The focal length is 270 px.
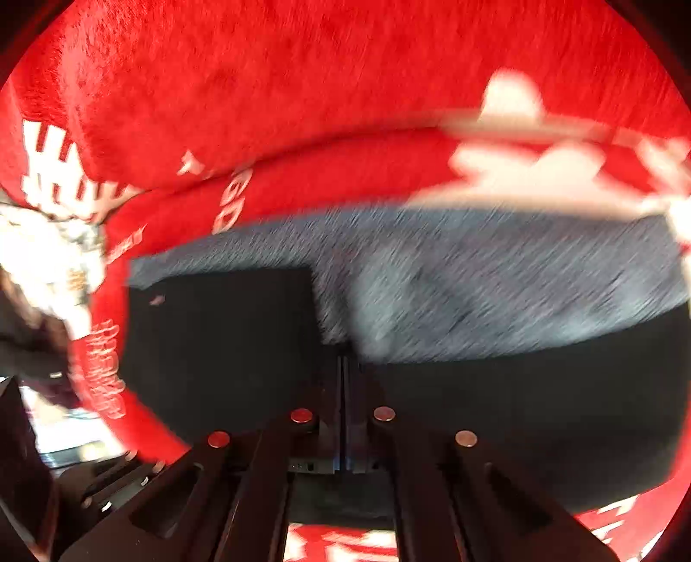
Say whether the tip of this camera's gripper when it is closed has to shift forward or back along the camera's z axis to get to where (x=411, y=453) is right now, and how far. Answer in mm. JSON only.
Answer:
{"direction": "back", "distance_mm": 69}

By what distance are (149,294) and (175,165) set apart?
0.490 feet

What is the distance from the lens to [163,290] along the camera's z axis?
234 millimetres

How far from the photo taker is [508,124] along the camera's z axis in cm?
12.5

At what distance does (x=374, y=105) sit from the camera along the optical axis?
0.13 meters

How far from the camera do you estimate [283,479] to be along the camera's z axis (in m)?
0.05

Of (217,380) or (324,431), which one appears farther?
(217,380)

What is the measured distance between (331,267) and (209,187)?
0.21 metres

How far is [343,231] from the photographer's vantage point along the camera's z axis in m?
0.14

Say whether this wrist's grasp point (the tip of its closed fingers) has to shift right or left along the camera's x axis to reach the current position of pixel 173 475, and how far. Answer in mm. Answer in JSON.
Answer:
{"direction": "left", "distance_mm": 44}

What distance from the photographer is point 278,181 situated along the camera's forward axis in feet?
0.69

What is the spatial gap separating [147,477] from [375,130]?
277 millimetres

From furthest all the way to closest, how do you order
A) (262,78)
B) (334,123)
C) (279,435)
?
(334,123), (262,78), (279,435)

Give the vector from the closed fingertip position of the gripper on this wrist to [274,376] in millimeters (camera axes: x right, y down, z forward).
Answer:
(-43, 17, 34)

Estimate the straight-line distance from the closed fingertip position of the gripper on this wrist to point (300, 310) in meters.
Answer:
0.04

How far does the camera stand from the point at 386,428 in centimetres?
7.2

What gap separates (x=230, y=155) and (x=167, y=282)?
13.9cm

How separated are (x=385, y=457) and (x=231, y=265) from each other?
0.16m

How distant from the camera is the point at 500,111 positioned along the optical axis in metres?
0.11

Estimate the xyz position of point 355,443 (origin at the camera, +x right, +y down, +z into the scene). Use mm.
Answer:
(5, 46, 72)

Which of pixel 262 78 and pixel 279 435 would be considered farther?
pixel 262 78

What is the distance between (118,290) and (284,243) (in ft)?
1.17

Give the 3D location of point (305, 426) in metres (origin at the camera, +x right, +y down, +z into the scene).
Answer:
(-0.010, 0.041, 0.074)

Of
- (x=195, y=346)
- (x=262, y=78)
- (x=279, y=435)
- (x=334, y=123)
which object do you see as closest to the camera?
(x=279, y=435)

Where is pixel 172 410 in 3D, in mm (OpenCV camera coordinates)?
(-176, 123, 221)

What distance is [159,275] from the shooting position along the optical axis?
243 mm
